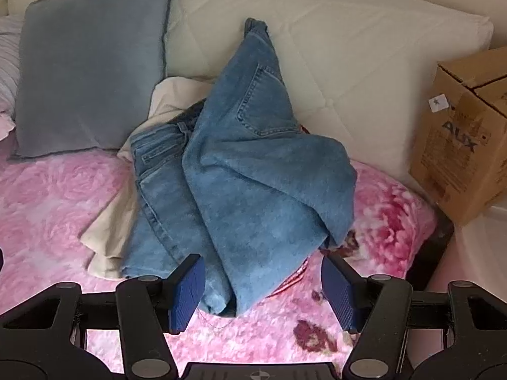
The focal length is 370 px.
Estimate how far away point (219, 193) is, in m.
0.489
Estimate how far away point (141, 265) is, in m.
0.488
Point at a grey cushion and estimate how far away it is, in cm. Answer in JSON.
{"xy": [92, 62], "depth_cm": 65.2}
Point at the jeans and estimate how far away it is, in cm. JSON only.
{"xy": [234, 185], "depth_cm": 49.2}
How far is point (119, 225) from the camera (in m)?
0.578
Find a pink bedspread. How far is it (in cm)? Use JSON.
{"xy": [35, 210], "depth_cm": 64.4}
